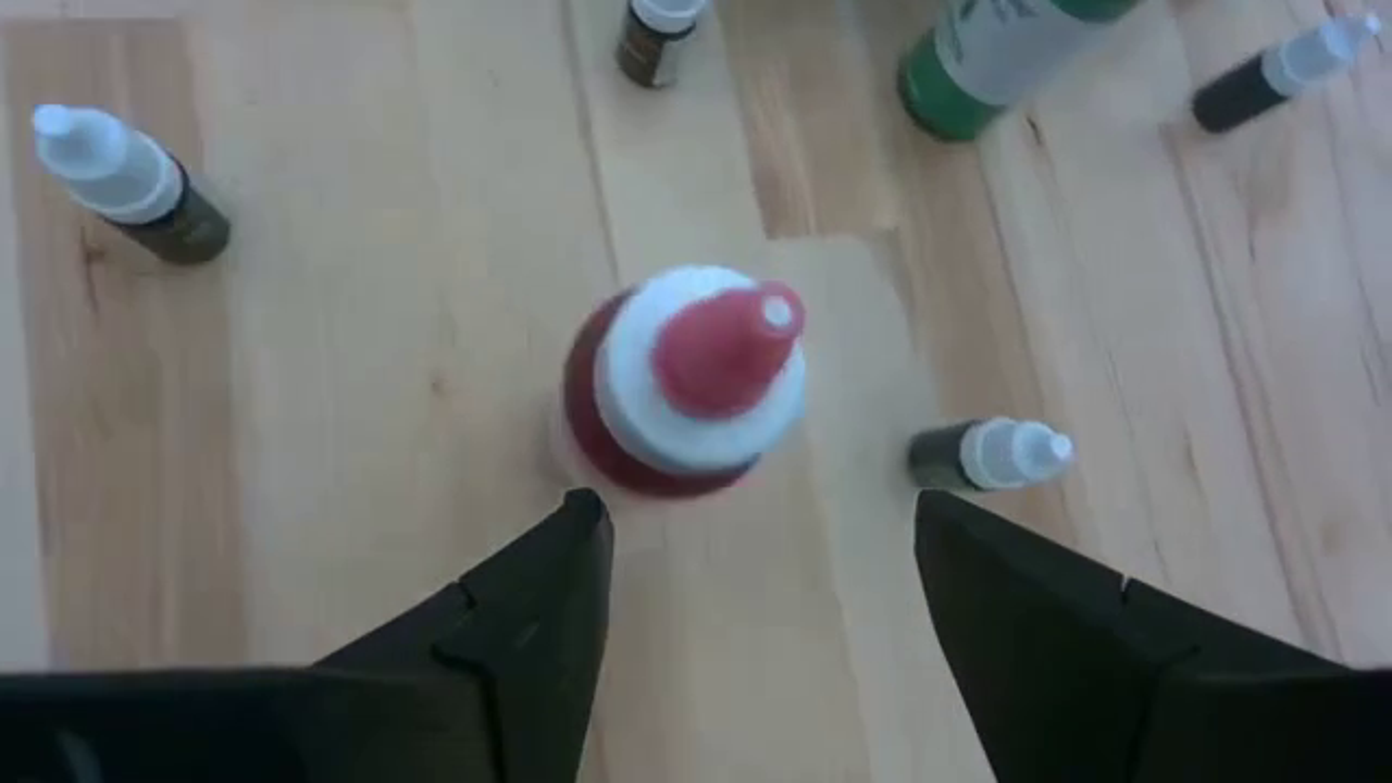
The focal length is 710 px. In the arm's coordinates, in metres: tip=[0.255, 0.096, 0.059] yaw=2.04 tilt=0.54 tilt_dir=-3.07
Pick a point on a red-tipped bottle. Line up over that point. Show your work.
Red-tipped bottle: at (684, 366)
Going straight down, the gripper lands at: (671, 506)
Gap right in the image ≈ -0.018 m
Gap up in the image ≈ 0.017 m
Image right, in the arm's axes = (cos(yaw), sin(yaw)) = (cos(2.04), sin(2.04)) = (-0.452, 0.892)
Image up, in the arm's axes = (-sin(yaw), cos(yaw)) = (-0.892, -0.452)
Move = gap right × image right + gap up × image up = -0.018 × (-0.452, 0.892) + 0.017 × (-0.892, -0.452) = (-0.007, -0.024) m
New position = tip + move = (0.255, 0.096) + (-0.007, -0.024) = (0.248, 0.072) m
Length of the move = √((-0.007)² + (-0.024)²) = 0.025 m
Lined up before the move (within 0.02 m)? 0.025 ≥ 0.02, so no
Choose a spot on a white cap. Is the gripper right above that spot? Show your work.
White cap: at (1016, 455)
Going straight down, the gripper lands at: (671, 506)
Gap right in the image ≈ 0.074 m
Gap up in the image ≈ 0.012 m
Image right, in the arm's axes = (cos(yaw), sin(yaw)) = (cos(2.04), sin(2.04)) = (-0.452, 0.892)
Image up, in the arm's axes = (-sin(yaw), cos(yaw)) = (-0.892, -0.452)
Move = gap right × image right + gap up × image up = 0.074 × (-0.452, 0.892) + 0.012 × (-0.892, -0.452) = (-0.044, 0.061) m
New position = tip + move = (0.255, 0.096) + (-0.044, 0.061) = (0.211, 0.157) m
Length of the move = √((-0.044)² + 0.061²) = 0.075 m
Lined up (within 0.02 m)? 0.075 ≥ 0.02, so no
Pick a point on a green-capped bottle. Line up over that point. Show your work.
Green-capped bottle: at (1003, 42)
Going straight down, the gripper lands at: (671, 506)
Gap right in the image ≈ 0.079 m
Gap up in the image ≈ 0.119 m
Image right, in the arm's axes = (cos(yaw), sin(yaw)) = (cos(2.04), sin(2.04)) = (-0.452, 0.892)
Image up, in the arm's axes = (-sin(yaw), cos(yaw)) = (-0.892, -0.452)
Move = gap right × image right + gap up × image up = 0.079 × (-0.452, 0.892) + 0.119 × (-0.892, -0.452) = (-0.142, 0.017) m
New position = tip + move = (0.255, 0.096) + (-0.142, 0.017) = (0.113, 0.113) m
Length of the move = √((-0.142)² + 0.017²) = 0.143 m
Lined up before the move (within 0.02 m)? 0.143 ≥ 0.02, so no
